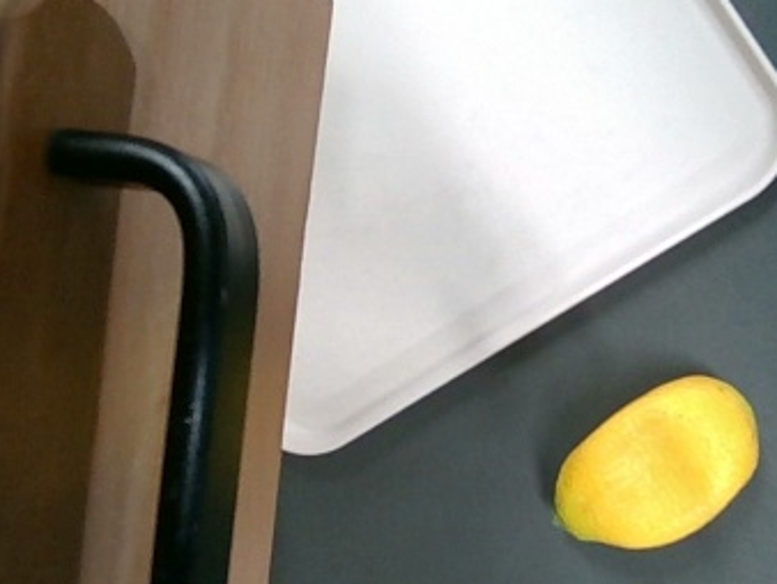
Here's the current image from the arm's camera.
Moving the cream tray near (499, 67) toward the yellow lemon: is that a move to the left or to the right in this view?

right

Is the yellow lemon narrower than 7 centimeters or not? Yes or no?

yes

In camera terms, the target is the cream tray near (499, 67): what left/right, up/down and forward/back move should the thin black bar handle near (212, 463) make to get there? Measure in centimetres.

right by 4.4, up by 13.0, forward by 25.9

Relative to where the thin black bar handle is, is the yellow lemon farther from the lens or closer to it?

farther

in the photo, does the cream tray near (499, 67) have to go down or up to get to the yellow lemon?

down

